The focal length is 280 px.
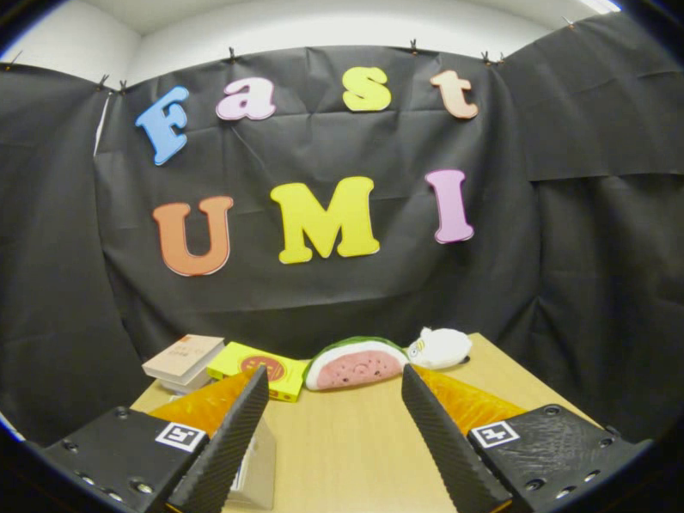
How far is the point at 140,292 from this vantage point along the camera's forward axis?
0.872 metres

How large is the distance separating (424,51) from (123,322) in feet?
6.217

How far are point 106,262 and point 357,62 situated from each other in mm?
1394

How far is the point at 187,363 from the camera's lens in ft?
2.128

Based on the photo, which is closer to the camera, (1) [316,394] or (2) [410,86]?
(1) [316,394]

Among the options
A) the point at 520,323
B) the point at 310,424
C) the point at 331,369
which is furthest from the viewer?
the point at 520,323

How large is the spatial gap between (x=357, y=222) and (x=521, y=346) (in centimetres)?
101.9

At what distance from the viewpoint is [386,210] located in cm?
95.0

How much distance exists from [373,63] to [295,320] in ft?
3.957

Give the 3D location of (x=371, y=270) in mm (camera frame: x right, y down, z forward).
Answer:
(104, 56, 969)

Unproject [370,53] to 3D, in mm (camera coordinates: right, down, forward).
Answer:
(121, -967, 841)

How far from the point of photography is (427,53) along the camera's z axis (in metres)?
0.861

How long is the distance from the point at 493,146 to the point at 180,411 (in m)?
1.260

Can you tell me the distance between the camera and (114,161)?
0.789 meters

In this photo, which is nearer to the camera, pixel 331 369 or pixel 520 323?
pixel 331 369

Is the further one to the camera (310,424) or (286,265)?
(286,265)

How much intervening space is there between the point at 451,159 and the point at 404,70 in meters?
0.489

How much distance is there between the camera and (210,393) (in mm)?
106

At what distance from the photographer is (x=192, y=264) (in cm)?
91.1

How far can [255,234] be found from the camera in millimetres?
922

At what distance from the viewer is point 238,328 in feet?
3.100

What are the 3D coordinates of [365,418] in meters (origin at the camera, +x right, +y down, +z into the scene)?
(0.056, 0.448, 0.552)

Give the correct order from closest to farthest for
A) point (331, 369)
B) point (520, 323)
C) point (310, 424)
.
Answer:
point (310, 424) < point (331, 369) < point (520, 323)
